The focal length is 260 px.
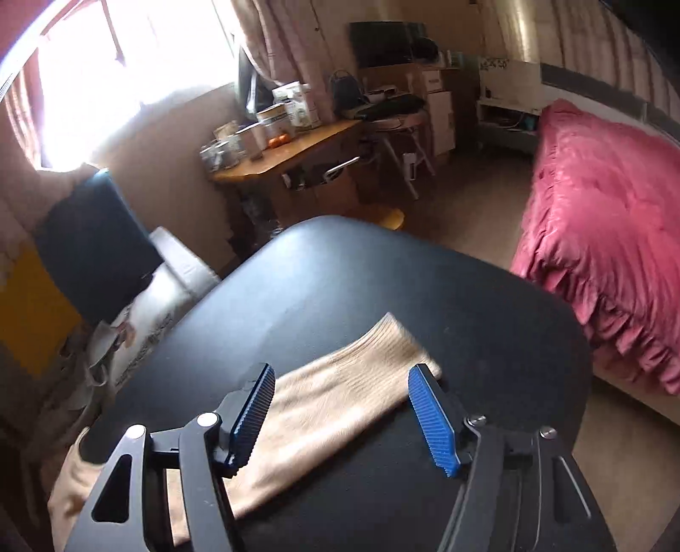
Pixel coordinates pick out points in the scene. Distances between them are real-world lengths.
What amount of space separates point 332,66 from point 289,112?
487 mm

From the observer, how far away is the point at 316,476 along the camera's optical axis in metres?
0.22

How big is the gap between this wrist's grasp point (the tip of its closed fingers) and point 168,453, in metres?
0.09

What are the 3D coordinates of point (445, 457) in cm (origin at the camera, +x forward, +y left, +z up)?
(6.9, -3.5, -5.5)

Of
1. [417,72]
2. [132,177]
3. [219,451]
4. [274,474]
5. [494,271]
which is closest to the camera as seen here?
[219,451]

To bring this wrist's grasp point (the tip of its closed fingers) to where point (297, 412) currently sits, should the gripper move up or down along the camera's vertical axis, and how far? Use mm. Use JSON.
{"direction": "down", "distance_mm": 95}

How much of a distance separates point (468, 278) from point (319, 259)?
225 mm

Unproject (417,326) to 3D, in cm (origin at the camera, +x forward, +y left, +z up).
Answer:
(29.1, -9.0, -3.9)

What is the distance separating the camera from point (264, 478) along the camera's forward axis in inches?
8.78

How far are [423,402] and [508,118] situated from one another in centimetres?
244.6

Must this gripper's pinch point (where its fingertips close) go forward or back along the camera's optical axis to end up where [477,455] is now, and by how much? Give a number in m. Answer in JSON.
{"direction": "back", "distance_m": 0.073}

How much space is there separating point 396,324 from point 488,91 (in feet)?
7.81

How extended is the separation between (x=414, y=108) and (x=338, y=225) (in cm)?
117.8

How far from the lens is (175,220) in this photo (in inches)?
37.90

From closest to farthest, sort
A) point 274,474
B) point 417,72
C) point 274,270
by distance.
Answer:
point 274,474 < point 274,270 < point 417,72

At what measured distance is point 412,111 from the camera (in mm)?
1133

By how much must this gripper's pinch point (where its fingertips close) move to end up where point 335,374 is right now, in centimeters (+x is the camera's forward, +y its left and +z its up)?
(15.2, 0.6, -5.4)

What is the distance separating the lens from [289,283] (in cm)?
39.3

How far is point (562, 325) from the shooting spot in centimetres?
23.1

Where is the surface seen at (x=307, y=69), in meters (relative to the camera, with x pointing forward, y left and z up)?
(0.870, 0.150, 1.024)

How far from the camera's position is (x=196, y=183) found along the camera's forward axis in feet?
3.17

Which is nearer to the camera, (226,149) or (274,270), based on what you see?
(274,270)

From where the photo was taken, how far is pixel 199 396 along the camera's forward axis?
0.30m

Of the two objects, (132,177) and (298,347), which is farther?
(132,177)

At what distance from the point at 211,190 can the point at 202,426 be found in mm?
1214

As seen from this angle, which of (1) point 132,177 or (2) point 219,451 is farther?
(1) point 132,177

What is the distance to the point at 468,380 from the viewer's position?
23.3 cm
